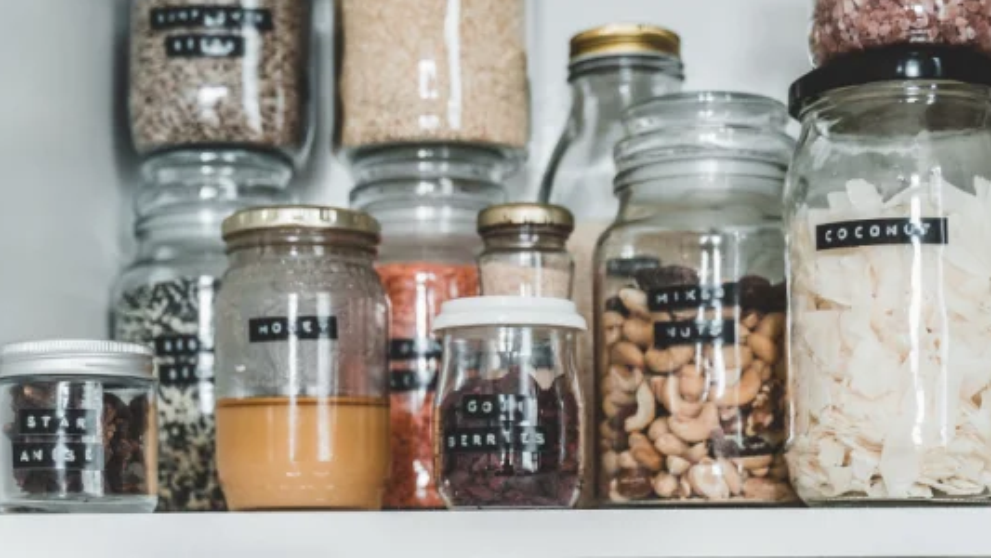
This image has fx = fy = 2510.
> Is the jar of black sesame seed located at (186,300) less than 34in from the camera? Write 1 for yes and 0 for no.
0
> Depth reading at the glass jar of coconut flakes located at (904,281)?
Approximately 39.7in.
> Please tell me the depth of the point at (845,207) as seen from the camera.
Approximately 40.6in.
> How far into the scene is the point at (4,2), counting from the camera?
Approximately 43.7in.
> Guess how far the point at (413,114) is from the lens.
Approximately 46.2in.
> For this image, determine the depth of the point at (634,222).
Approximately 44.0in.
